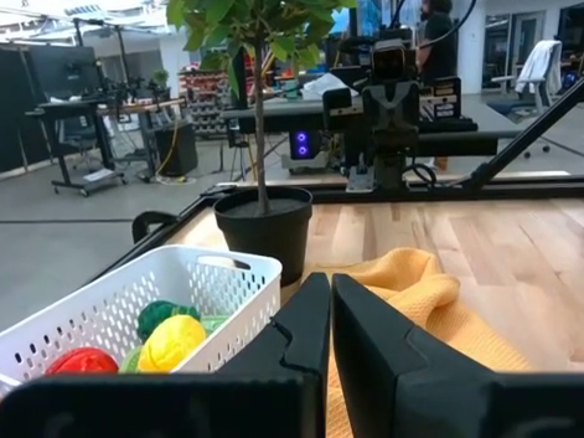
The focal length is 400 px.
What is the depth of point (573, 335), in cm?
37.3
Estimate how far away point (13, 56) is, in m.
4.215
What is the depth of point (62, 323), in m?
0.313
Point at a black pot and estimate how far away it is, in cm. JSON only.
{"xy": [270, 235], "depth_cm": 47.7}
